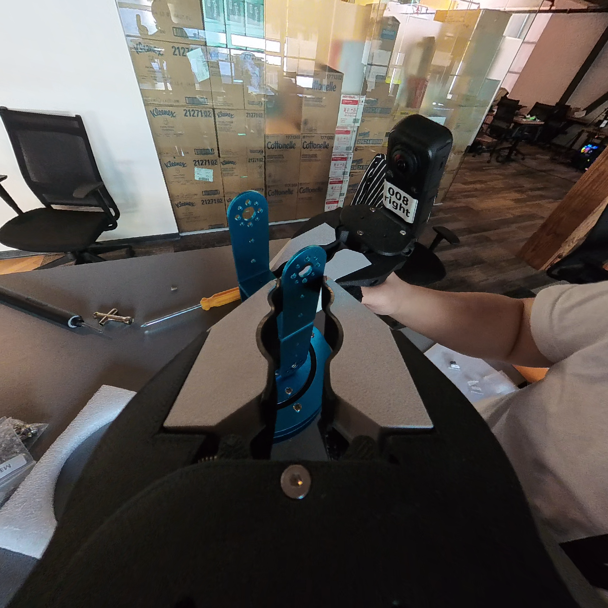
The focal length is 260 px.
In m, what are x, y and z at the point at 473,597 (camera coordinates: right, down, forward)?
(0.025, 0.043, 0.038)

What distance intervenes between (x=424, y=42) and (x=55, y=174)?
3.116 meters

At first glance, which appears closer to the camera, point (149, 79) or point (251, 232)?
point (251, 232)

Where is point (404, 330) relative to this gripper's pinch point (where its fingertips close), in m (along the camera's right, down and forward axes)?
(0.354, 0.107, 0.744)

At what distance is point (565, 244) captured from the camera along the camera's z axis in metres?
2.520

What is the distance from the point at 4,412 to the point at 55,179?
2248 millimetres

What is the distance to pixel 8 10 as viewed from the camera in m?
1.308

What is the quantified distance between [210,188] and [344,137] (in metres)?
1.395

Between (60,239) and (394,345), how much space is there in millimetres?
2150

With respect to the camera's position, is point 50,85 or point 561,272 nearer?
point 50,85

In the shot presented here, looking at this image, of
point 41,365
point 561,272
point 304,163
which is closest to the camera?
point 41,365

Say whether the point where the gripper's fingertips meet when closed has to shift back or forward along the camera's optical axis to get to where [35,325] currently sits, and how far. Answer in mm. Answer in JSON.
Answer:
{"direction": "forward", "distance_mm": 153}

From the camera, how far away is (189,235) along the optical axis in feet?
8.438

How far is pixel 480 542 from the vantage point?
4.3 cm

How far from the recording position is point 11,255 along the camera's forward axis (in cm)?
204.1

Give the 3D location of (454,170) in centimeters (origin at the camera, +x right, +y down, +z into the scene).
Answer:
(200.1, -177.5, 338.3)

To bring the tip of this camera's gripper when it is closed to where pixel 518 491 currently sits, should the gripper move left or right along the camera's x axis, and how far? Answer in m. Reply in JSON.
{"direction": "right", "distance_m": 0.044}

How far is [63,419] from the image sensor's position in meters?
0.238

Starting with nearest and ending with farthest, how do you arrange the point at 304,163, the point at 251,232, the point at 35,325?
the point at 251,232, the point at 35,325, the point at 304,163

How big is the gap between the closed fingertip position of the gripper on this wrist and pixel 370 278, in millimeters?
79

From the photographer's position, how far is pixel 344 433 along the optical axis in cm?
7.4

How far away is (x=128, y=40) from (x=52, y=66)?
45.8cm

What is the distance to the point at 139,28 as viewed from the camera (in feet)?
5.083

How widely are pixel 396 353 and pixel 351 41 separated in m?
2.881

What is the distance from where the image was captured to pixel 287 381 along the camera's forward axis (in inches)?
8.02

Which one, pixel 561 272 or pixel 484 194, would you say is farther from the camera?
pixel 484 194

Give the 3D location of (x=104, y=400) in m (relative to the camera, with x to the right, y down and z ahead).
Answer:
(-0.190, 0.091, 0.242)
